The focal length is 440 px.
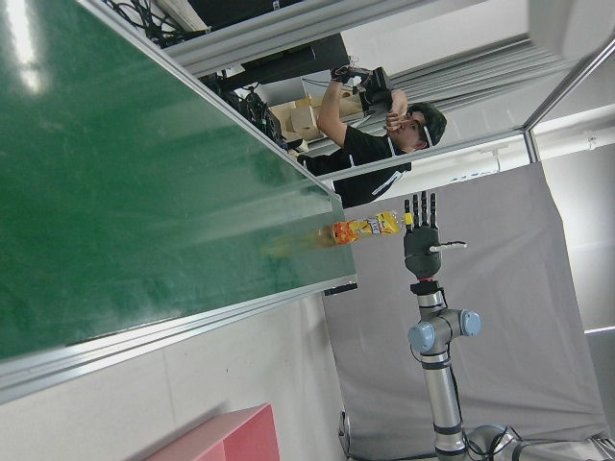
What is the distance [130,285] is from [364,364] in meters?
1.55

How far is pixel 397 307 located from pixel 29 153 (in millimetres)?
1586

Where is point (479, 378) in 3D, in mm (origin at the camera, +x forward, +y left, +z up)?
(1640, -632, -551)

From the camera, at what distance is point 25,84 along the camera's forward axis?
10.09 inches

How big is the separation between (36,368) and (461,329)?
1.21 meters

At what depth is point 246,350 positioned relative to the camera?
3.215 ft

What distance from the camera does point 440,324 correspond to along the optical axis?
4.115 feet

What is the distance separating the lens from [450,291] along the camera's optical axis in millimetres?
1687

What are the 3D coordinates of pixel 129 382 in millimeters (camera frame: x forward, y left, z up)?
(596, 241, -205)

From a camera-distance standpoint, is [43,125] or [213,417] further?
[213,417]

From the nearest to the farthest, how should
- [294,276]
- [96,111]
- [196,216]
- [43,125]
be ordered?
1. [43,125]
2. [96,111]
3. [196,216]
4. [294,276]

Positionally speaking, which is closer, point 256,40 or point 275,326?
point 256,40

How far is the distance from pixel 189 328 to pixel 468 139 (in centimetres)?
155.6

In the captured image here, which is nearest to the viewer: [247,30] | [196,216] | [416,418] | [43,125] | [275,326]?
[43,125]

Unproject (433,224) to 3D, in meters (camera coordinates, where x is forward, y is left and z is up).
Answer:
(1.379, -0.388, 0.017)

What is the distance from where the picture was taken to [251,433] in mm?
775

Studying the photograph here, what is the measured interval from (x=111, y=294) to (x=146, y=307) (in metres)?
0.04

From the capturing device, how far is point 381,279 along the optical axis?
5.702ft

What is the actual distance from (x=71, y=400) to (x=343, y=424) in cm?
133.9

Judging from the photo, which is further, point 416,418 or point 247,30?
point 416,418

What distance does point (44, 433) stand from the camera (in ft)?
1.50

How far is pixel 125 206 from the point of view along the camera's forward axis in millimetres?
326

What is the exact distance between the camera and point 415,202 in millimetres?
1401
